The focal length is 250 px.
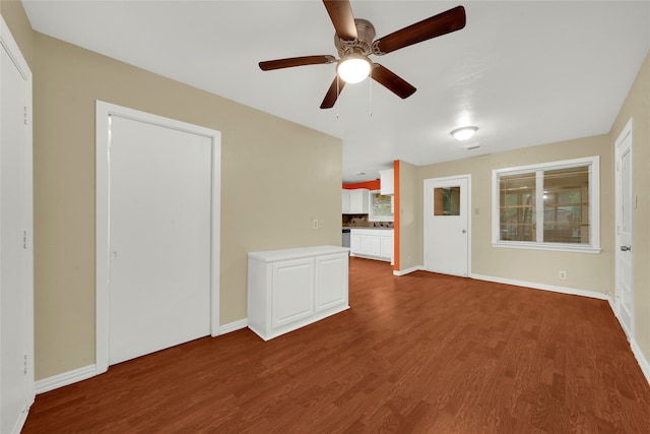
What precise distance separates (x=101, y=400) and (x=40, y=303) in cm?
76

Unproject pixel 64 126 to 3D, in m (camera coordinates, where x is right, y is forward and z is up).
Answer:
(-1.85, 1.75, 0.64)

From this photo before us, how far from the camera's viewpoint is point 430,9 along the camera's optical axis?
145 cm

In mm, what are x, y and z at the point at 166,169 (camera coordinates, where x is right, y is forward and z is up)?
(-1413, 2191, 424)

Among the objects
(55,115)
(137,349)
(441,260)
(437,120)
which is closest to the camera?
(55,115)

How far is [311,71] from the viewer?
2059 millimetres

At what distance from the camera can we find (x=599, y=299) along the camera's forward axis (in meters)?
3.55

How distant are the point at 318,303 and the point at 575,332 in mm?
2680

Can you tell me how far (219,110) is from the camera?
2.49 metres

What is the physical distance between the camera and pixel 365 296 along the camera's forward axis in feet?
12.3

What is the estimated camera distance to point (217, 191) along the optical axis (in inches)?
96.3

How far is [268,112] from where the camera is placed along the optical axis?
2.83 metres

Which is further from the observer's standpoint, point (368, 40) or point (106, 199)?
point (106, 199)

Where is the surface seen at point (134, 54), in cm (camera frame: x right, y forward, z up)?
(-146, 188, 124)

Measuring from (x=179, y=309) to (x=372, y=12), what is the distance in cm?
275

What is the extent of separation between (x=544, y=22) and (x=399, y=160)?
3.51 metres

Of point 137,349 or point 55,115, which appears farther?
point 137,349

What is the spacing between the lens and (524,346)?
7.50 feet

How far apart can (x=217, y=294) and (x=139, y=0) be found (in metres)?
2.27

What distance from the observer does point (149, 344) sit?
2.11 metres

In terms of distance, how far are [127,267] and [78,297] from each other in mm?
329

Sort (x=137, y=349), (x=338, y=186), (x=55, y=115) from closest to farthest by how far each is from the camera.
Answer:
(x=55, y=115) < (x=137, y=349) < (x=338, y=186)

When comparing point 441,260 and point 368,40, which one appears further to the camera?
point 441,260
